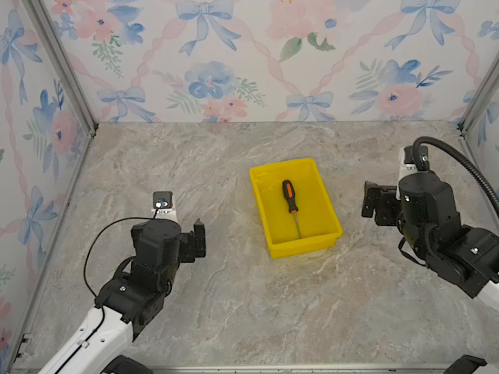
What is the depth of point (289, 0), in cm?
95.8
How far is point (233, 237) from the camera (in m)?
0.985
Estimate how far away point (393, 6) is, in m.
0.967
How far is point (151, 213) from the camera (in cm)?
103.1
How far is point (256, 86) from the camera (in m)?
1.152
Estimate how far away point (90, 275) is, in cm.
92.5
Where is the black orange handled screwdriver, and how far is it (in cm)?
(288, 189), 103.8 cm
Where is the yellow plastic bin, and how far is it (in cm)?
(320, 227), 99.9 cm
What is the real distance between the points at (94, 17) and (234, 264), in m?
0.705
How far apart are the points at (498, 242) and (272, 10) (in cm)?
72.5
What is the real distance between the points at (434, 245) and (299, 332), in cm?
42.1
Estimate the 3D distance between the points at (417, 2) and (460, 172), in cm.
47.8
